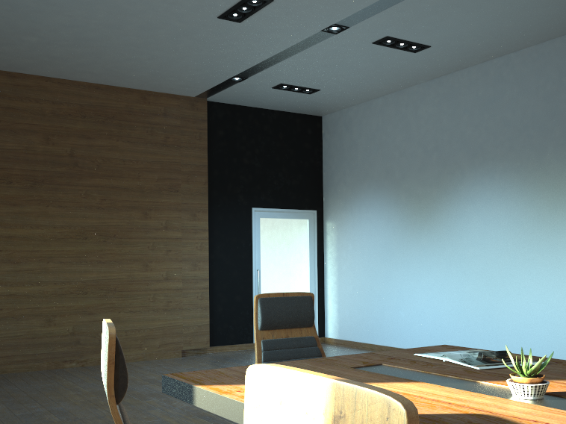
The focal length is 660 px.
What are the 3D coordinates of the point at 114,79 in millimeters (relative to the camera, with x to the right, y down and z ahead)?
(-2181, -1710, 8711)

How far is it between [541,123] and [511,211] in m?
1.04

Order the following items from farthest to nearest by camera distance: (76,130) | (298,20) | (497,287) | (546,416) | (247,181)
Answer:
(247,181)
(76,130)
(497,287)
(298,20)
(546,416)

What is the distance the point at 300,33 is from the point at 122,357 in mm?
5852

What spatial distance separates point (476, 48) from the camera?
7.63 metres

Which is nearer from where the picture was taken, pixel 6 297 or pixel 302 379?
pixel 302 379

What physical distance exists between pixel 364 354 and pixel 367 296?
6423 mm

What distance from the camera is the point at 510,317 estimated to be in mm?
7632

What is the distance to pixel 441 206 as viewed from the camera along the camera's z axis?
28.3ft

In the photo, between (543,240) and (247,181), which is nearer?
(543,240)

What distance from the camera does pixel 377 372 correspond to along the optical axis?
2.94 metres

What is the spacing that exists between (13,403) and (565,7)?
255 inches

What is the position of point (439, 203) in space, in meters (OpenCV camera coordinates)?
(2.05, -0.11, 8.67)

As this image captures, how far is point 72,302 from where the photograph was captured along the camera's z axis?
27.8 ft

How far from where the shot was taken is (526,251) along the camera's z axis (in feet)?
24.6

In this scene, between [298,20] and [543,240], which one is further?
[543,240]

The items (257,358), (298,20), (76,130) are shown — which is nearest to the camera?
(257,358)

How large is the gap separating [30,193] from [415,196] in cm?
502

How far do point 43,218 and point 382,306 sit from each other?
15.7ft

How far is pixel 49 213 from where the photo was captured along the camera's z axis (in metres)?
8.42

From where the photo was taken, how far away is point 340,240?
34.2ft

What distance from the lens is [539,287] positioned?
7327 mm

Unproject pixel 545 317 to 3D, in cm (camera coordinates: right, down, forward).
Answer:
(290, 117, 724)
